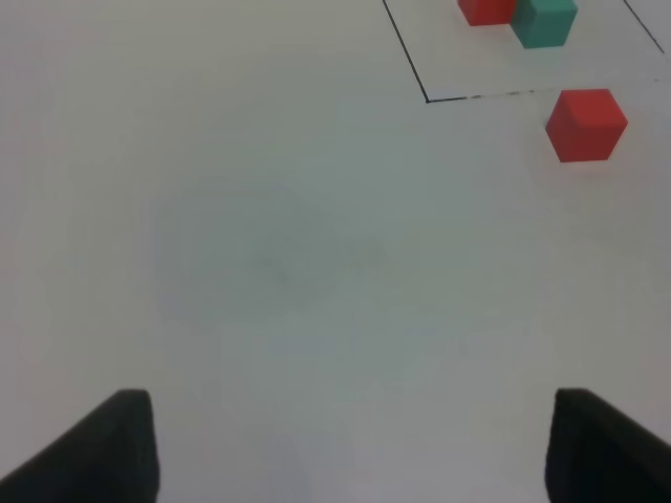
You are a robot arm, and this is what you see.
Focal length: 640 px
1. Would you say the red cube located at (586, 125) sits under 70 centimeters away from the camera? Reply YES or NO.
YES
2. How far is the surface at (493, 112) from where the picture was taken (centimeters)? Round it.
53 centimeters
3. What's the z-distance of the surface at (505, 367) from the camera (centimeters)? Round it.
39 centimeters
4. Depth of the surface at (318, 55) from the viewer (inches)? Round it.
22 inches
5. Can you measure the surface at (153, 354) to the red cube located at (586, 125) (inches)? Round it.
14 inches
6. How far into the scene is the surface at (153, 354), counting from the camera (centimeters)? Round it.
39 centimeters
